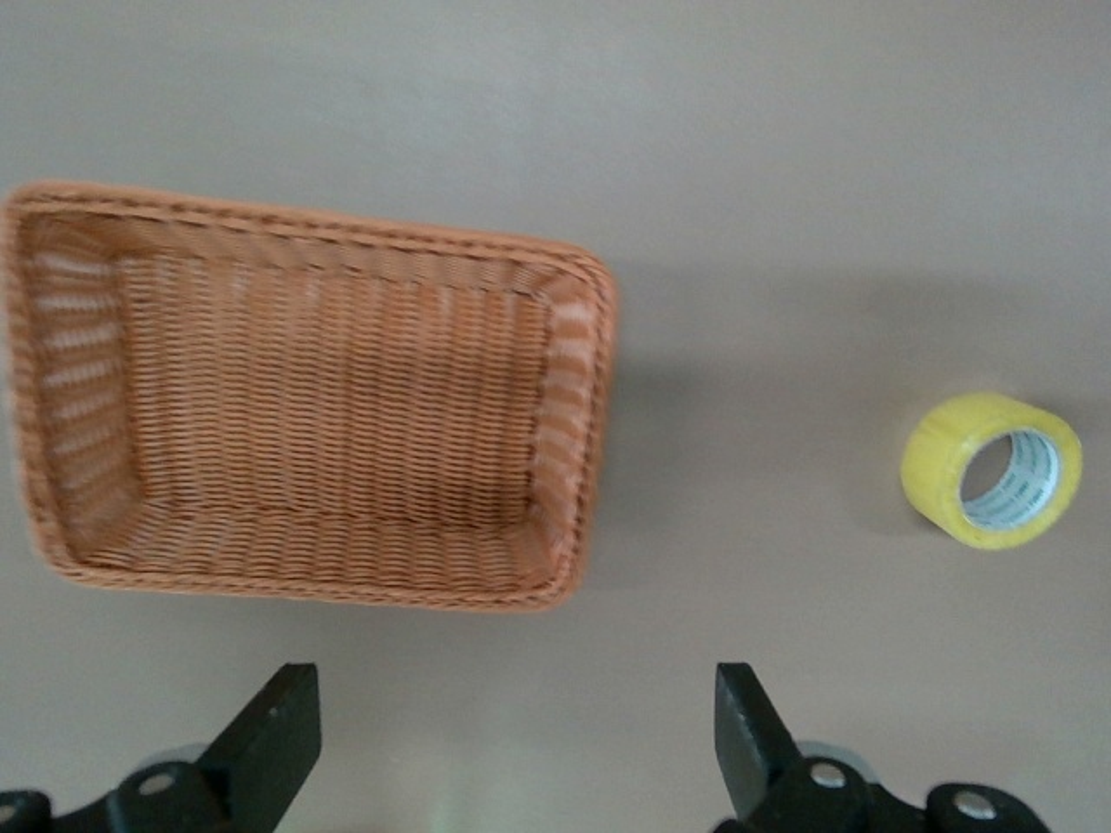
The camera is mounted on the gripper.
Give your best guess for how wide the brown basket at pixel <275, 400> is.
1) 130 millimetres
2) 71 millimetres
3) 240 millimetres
3)
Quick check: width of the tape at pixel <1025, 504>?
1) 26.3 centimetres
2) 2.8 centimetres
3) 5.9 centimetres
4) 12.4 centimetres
4)
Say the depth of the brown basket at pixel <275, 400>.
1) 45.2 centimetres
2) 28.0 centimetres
1)
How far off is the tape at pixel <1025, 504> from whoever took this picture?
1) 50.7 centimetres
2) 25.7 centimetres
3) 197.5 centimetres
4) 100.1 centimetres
1)
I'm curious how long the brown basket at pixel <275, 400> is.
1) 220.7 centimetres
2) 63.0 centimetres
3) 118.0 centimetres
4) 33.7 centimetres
4)
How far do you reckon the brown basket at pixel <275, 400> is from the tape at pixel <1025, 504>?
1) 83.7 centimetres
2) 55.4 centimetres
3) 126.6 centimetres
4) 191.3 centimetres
2)
